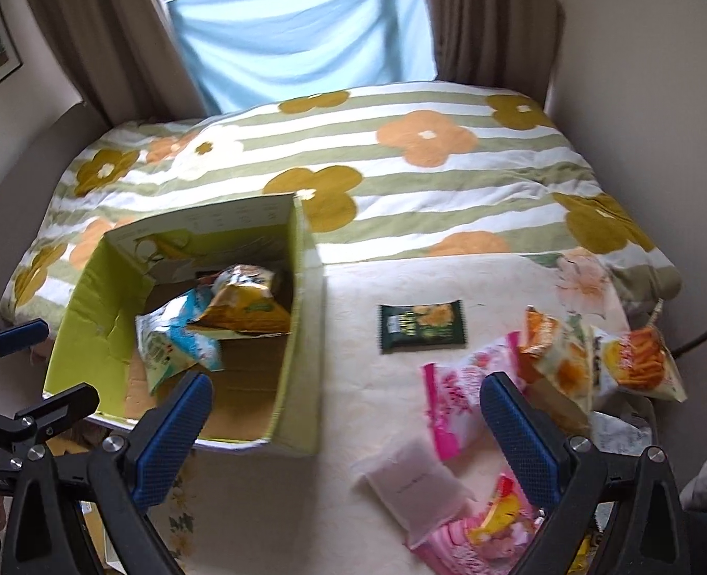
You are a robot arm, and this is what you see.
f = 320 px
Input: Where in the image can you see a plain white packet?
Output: 413,490
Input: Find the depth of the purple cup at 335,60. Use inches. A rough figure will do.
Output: No purple cup visible.
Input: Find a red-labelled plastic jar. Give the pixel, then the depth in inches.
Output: Not found.
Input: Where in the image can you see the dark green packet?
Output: 421,327
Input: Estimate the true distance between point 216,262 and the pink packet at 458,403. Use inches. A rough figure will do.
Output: 13
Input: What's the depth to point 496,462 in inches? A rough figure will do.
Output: 10
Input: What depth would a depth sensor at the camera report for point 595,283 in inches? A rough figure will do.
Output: 13
